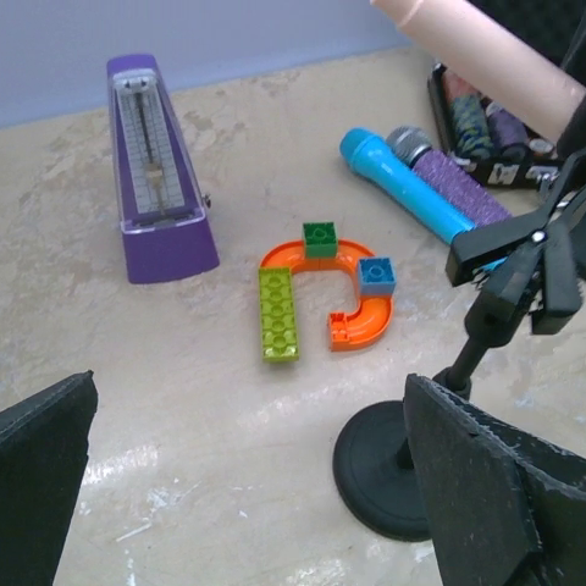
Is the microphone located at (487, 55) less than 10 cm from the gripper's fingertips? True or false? False
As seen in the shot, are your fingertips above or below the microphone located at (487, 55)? Below
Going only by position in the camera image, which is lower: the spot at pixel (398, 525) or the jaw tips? The spot at pixel (398, 525)
